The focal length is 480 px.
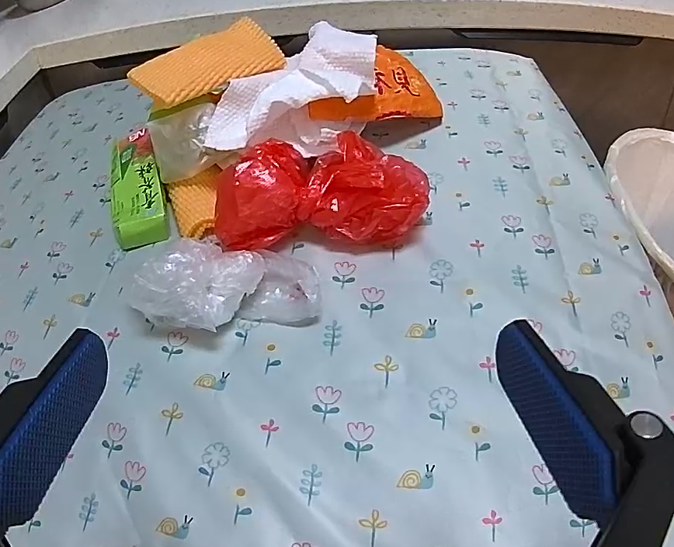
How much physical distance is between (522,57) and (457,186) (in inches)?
11.17

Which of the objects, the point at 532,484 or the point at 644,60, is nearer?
the point at 532,484

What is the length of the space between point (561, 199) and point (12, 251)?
49.5 cm

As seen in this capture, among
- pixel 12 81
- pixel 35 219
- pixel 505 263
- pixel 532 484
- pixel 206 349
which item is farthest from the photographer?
pixel 12 81

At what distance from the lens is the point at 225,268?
0.983 feet

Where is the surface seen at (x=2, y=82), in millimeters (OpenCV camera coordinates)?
(-452, -240, 491)

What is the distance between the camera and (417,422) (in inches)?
10.47

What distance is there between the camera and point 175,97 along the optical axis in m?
0.33

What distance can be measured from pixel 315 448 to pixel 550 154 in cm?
32.3

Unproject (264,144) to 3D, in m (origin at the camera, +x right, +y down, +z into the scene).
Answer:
(-0.052, -0.091, 0.329)

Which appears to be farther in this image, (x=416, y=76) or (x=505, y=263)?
(x=416, y=76)

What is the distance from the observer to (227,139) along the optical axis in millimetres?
347

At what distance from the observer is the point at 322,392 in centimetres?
28.3

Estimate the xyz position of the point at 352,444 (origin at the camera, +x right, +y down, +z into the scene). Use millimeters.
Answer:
(10, 98, 260)

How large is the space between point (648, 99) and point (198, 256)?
0.72 metres

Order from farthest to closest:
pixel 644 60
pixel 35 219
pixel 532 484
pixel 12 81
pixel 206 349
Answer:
pixel 644 60 → pixel 12 81 → pixel 35 219 → pixel 206 349 → pixel 532 484

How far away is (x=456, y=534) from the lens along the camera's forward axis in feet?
0.73

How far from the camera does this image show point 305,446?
0.858 feet

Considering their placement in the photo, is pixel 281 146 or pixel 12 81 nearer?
pixel 281 146

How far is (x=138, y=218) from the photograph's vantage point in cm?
36.3

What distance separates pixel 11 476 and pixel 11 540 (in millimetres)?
247

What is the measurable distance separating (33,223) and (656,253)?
22.14 inches

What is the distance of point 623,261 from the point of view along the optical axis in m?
0.32
